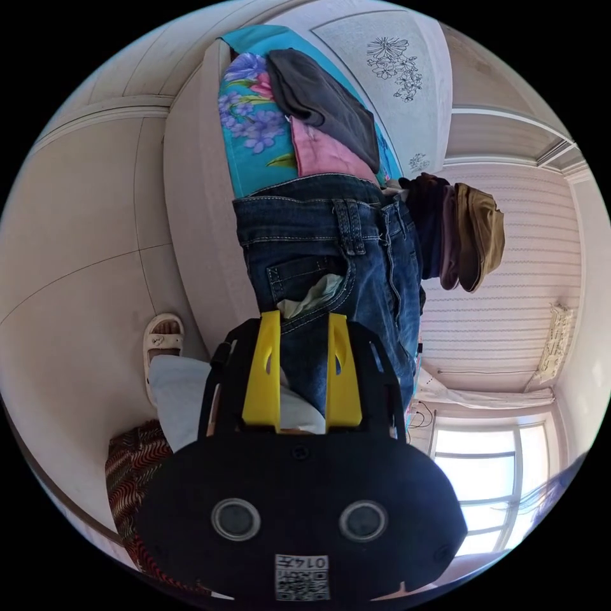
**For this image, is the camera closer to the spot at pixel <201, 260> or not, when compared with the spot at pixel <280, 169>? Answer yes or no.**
No.

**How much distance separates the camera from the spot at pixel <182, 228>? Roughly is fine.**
301mm.

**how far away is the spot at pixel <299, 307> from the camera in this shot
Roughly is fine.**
175mm.

